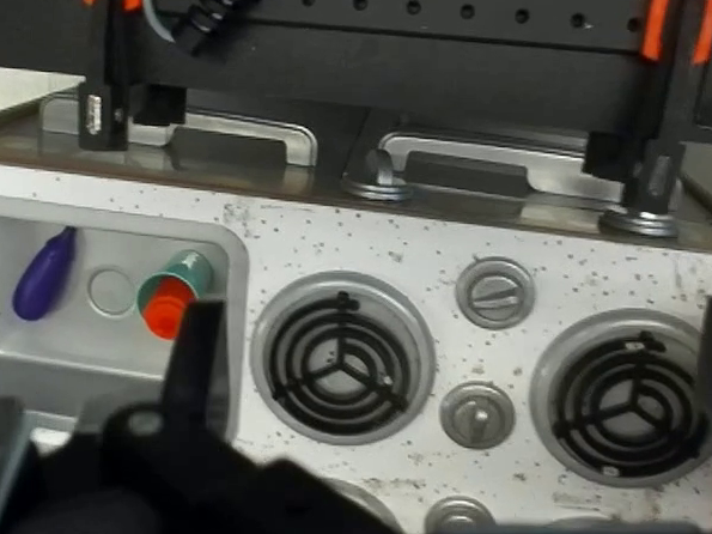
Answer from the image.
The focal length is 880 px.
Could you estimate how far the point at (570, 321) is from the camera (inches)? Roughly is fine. ~24 in
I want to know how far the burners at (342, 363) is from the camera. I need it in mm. ~623 mm
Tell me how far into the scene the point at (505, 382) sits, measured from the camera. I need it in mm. ~629 mm
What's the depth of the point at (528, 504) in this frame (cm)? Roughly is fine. ~66 cm
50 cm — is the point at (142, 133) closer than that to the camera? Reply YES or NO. NO
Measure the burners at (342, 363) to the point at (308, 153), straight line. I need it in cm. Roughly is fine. ~19 cm
